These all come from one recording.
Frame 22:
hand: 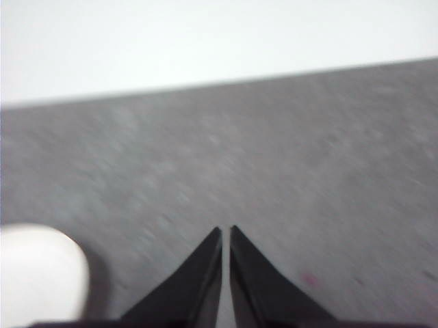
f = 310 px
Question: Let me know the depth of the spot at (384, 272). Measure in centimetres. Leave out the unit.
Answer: 24.5

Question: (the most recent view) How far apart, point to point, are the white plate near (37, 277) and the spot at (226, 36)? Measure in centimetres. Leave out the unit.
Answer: 55.1

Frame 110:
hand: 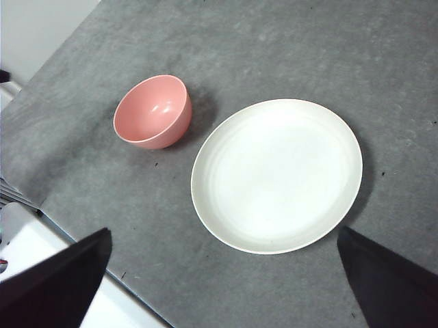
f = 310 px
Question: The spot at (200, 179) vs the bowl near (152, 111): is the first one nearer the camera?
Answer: yes

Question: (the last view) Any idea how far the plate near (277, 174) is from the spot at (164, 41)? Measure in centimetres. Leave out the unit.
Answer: 38.7

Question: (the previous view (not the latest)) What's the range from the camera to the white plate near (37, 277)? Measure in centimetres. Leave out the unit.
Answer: 28.5

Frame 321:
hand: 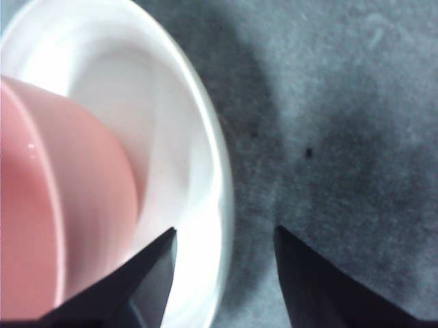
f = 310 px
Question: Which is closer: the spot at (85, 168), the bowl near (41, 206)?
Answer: spot at (85, 168)

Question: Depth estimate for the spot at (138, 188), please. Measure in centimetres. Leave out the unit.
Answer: 16.0

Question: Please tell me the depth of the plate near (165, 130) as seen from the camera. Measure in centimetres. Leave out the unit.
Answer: 14.7

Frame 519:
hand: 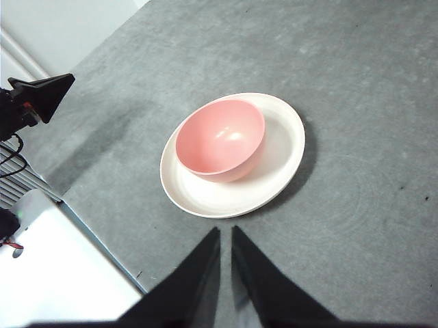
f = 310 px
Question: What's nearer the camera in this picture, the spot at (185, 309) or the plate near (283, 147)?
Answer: spot at (185, 309)

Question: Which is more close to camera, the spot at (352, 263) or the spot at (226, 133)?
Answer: spot at (352, 263)

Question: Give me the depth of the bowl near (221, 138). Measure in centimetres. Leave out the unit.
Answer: 43.7

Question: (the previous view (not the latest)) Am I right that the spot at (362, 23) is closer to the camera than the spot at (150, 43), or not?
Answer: yes

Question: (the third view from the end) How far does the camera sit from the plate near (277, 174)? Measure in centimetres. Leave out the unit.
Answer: 37.7

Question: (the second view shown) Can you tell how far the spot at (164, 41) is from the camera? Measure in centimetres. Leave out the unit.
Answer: 60.7

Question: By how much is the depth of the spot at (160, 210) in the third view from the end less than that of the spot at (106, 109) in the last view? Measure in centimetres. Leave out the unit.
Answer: 18.6

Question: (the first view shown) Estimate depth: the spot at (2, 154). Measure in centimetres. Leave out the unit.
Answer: 52.6

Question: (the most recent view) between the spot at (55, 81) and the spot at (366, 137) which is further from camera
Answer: spot at (55, 81)

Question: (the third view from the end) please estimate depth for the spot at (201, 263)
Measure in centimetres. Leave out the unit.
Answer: 36.1

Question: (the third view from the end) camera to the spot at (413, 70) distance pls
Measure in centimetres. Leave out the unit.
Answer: 38.1

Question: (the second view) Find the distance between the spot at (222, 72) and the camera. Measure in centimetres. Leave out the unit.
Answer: 50.5

